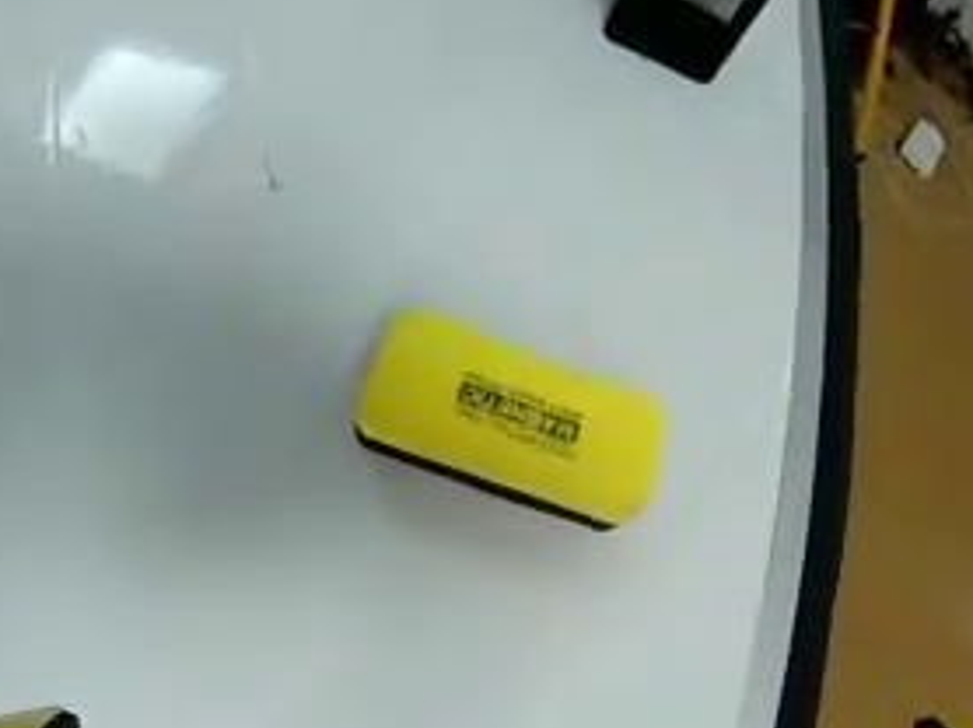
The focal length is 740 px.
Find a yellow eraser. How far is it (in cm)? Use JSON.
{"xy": [467, 407], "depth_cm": 25.7}
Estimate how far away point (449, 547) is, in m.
0.26
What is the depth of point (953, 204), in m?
1.66
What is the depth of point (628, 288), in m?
0.32
